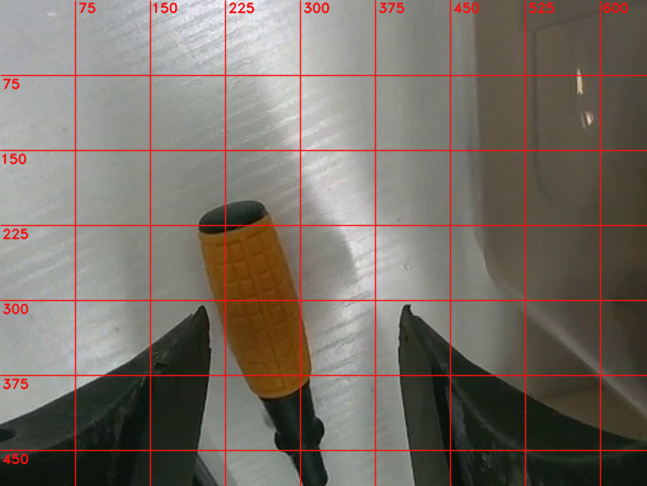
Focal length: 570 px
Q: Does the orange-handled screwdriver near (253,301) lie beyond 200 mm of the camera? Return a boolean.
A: false
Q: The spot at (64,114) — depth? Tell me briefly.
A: Depth: 151 mm.
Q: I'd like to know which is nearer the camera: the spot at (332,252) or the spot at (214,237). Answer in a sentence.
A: The spot at (214,237) is nearer the lens.
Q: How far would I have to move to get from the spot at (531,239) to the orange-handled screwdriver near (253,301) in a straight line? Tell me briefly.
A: Somewhere around 87 mm.
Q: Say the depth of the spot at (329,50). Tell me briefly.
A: Somewhere near 161 mm.
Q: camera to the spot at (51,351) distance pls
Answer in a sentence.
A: The camera is 164 mm from the spot at (51,351).
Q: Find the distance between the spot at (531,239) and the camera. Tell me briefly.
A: Roughly 174 mm.
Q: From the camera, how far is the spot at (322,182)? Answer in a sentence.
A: That's 170 mm.
